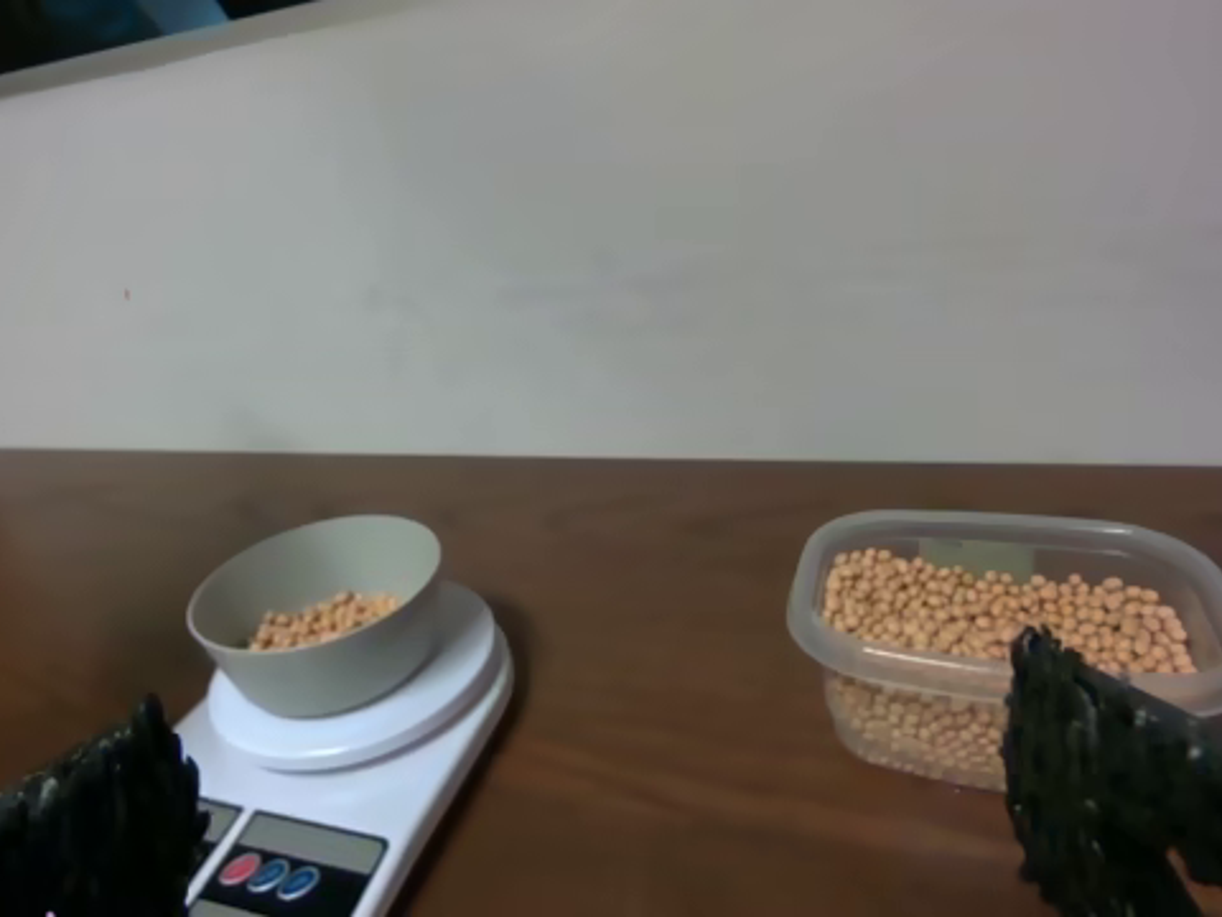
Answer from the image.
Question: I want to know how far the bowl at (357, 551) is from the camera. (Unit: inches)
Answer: 17.6 in

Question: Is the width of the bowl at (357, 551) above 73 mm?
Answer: yes

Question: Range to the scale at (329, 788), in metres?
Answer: 0.350 m

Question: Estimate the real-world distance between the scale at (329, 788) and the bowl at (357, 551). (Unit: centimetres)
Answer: 13.2 cm

